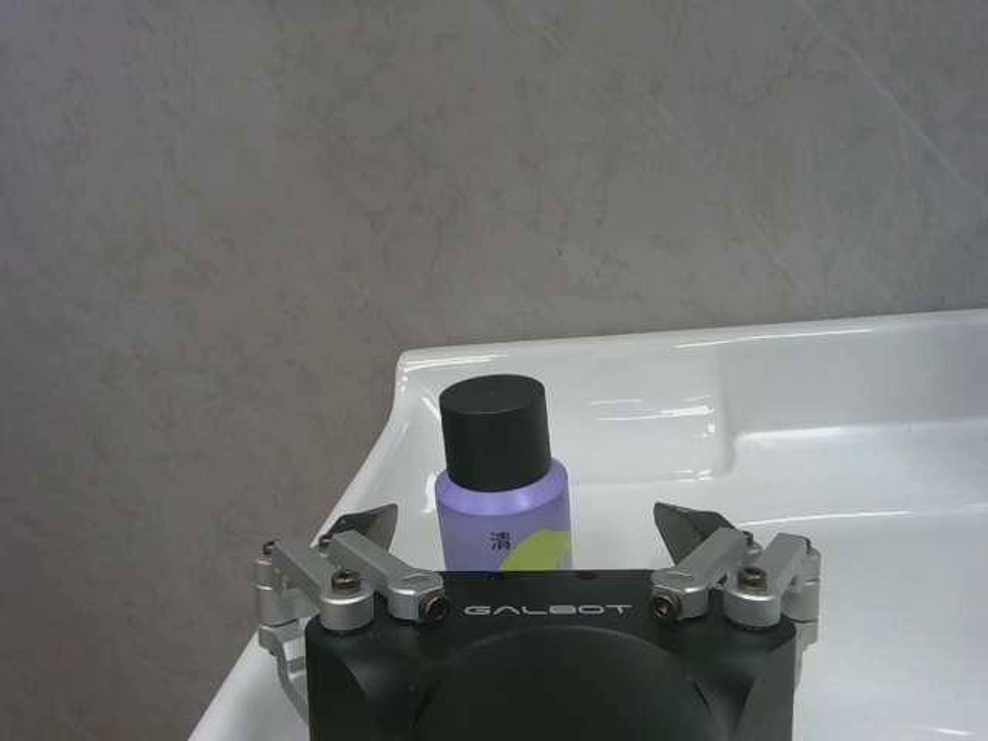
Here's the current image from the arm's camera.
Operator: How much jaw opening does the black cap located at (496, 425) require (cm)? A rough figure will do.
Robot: 3
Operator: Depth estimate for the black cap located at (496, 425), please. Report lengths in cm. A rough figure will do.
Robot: 18
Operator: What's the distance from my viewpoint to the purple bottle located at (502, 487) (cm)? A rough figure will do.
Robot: 18
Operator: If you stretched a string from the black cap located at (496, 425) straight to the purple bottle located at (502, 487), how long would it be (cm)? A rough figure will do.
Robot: 2
